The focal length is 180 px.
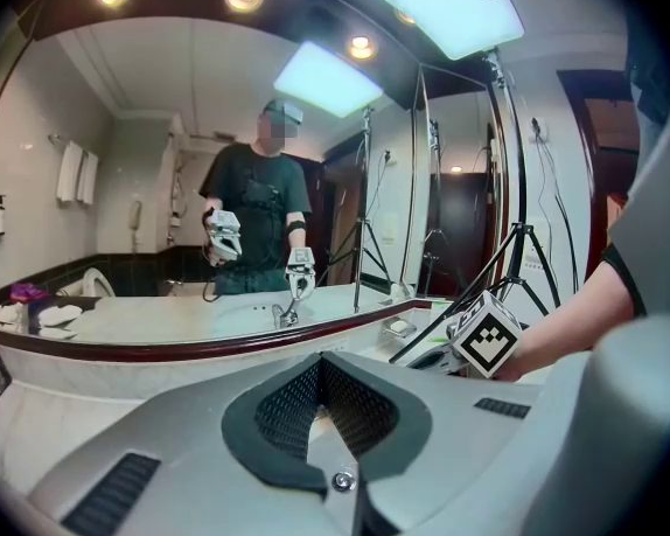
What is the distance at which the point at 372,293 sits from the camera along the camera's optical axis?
3.448ft

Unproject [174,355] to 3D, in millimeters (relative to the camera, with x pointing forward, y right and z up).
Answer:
(212, -269, -154)

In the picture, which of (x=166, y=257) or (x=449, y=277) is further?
(x=166, y=257)

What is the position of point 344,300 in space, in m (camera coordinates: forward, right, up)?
(0.920, 0.053, -0.173)

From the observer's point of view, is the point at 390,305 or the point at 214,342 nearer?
the point at 214,342

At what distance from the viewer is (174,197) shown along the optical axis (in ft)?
4.497

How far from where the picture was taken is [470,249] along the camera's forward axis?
0.750 m

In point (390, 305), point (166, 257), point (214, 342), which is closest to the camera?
point (214, 342)

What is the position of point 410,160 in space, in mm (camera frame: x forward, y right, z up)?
(924, 464, 641)

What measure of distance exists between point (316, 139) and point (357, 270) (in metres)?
1.603

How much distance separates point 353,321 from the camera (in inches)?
17.65

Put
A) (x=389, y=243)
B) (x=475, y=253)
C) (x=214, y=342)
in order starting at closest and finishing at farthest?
(x=214, y=342) < (x=475, y=253) < (x=389, y=243)

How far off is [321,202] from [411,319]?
1575mm

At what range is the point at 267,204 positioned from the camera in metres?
0.783

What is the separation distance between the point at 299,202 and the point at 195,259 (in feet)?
5.400

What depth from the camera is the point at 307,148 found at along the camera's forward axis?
1.622m

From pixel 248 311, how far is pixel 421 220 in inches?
38.51

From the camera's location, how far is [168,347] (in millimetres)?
209

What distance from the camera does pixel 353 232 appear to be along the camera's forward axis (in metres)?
0.860

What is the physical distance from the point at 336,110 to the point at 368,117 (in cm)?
16.8

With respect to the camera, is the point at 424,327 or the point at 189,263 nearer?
the point at 424,327

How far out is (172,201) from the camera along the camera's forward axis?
135.9cm

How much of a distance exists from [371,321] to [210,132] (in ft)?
7.334
